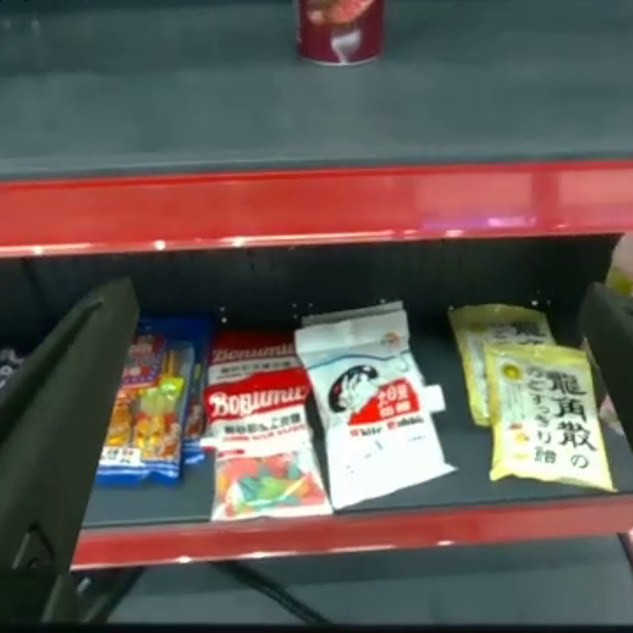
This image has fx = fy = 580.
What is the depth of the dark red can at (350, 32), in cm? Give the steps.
Real size: about 6.1 cm
Opposite edges: (298, 32), (382, 32)
Apparent size = 382 - 298 = 84 px
Depth = focal length * real size / apparent size = 580 * 6.1 / 84 = 42.1 cm
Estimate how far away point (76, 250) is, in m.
0.32
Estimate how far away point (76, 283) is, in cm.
74.4
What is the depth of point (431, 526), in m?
0.63
